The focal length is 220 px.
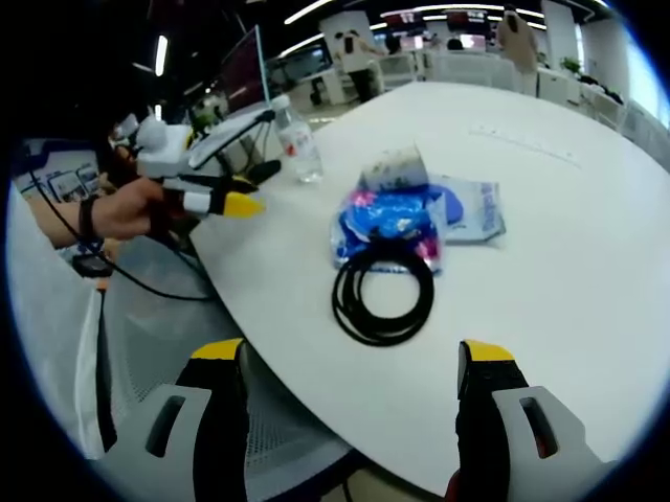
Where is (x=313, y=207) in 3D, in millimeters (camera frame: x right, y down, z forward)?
(-50, -62, 355)

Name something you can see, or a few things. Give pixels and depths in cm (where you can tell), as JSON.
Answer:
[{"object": "blue packet", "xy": [389, 220], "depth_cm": 26.2}, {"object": "bottle", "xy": [297, 141], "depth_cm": 35.0}, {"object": "cup", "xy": [393, 167], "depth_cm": 26.0}, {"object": "cable coil", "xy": [382, 293]}]

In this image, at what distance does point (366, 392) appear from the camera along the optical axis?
162mm

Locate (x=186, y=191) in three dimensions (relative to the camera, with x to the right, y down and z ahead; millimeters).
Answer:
(-175, -60, 196)

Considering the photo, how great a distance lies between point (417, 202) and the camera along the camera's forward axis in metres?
0.267

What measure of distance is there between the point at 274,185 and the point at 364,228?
0.940 feet

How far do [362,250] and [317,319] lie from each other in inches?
3.53

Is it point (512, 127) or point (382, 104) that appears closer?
point (512, 127)

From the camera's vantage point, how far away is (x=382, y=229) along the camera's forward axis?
25.4 cm

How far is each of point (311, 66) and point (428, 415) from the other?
16.539 ft

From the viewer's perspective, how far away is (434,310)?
0.193 m

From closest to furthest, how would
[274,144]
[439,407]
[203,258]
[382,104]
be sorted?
[439,407] → [203,258] → [274,144] → [382,104]

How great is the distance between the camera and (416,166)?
0.817ft

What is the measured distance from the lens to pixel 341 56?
7.619ft

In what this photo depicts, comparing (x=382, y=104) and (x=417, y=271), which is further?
(x=382, y=104)

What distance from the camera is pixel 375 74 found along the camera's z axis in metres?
2.481

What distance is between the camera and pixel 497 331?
15.7cm

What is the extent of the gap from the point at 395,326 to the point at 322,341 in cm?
7.3
